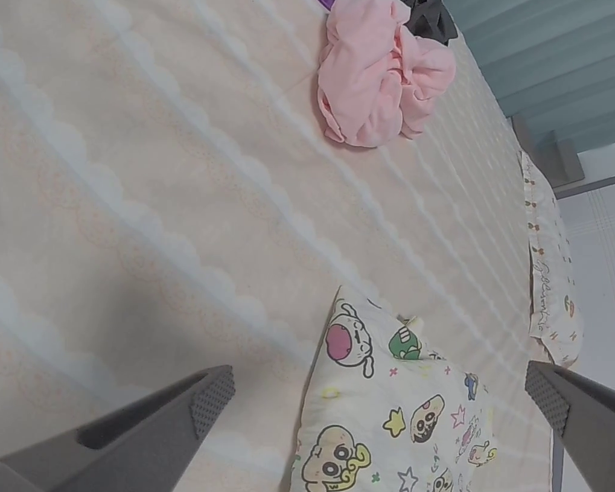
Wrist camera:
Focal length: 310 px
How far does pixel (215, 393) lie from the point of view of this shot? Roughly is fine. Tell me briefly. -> Its depth is about 9 cm.
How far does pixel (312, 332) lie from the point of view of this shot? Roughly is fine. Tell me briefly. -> Its depth is about 23 cm.
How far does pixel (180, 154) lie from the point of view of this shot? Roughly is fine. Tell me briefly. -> Its depth is about 19 cm.
